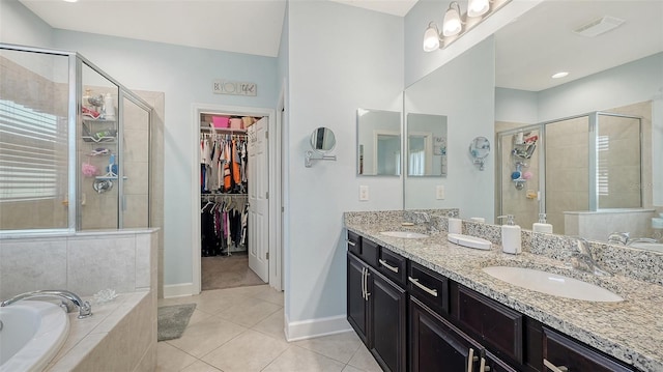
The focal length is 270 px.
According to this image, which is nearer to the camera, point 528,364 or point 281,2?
point 528,364

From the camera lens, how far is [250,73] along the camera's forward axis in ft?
10.3

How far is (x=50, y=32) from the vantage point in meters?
2.62

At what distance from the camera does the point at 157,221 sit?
285 centimetres

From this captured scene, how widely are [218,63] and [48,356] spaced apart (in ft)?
9.39

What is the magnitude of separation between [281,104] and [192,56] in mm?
1155

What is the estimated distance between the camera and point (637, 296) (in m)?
0.78

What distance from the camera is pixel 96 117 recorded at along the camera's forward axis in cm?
245

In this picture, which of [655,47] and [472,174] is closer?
[655,47]

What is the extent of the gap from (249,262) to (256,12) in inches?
124

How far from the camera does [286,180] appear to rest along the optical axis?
2207mm

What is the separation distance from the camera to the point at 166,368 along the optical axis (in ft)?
5.75

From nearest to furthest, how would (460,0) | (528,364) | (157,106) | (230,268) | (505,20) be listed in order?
(528,364), (505,20), (460,0), (157,106), (230,268)

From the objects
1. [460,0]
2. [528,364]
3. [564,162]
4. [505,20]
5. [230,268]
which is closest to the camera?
[528,364]

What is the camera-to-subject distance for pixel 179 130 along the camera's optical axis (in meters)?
2.91

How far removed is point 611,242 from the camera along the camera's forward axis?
1.01m

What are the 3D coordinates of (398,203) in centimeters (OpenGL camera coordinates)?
(59, -15, -237)

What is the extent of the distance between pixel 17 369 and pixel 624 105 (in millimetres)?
2322

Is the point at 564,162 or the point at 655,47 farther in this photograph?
the point at 564,162

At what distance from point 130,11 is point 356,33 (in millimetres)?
2027

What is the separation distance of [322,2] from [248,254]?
3537mm

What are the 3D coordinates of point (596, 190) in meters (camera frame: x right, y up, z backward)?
(1.06, -0.02, -1.08)

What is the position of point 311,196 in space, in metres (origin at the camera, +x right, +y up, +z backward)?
(-0.16, -0.08, -2.14)
